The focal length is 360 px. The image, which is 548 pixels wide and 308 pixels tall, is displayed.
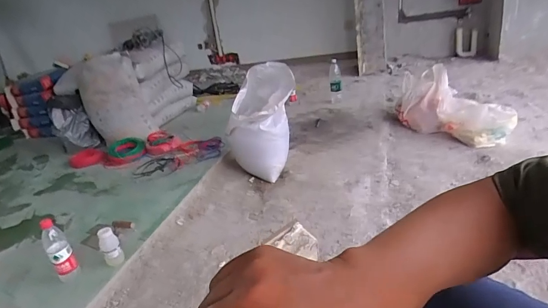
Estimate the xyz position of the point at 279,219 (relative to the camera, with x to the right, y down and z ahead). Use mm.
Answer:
(20, 266, 1442)

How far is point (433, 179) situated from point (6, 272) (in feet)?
5.355

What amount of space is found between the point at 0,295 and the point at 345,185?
1285 mm

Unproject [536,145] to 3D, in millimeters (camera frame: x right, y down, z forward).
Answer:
(1103, -36, 1505)

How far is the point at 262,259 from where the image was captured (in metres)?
0.218

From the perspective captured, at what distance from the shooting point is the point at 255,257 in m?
0.219

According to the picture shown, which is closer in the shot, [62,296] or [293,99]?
[62,296]

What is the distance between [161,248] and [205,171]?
1.675ft

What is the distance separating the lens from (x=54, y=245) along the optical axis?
1.151 metres

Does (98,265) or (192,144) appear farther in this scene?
(192,144)

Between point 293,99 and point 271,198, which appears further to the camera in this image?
point 293,99

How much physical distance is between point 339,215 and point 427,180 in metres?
0.425

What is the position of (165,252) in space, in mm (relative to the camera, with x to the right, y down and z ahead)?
(-418, 379, 1375)

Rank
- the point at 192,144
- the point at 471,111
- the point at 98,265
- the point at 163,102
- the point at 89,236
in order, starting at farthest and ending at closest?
the point at 163,102, the point at 192,144, the point at 471,111, the point at 89,236, the point at 98,265

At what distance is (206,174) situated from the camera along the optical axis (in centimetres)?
173.2

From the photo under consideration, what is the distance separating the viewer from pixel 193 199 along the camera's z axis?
1636 mm

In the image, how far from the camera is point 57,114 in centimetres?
232.9

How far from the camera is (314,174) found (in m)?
1.725

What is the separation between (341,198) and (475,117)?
73.4 centimetres

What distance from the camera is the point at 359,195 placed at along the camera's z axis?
1463 mm

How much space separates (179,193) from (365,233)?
2.846 ft

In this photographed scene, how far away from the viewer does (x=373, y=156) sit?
1.759 metres

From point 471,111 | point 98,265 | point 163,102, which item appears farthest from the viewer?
point 163,102
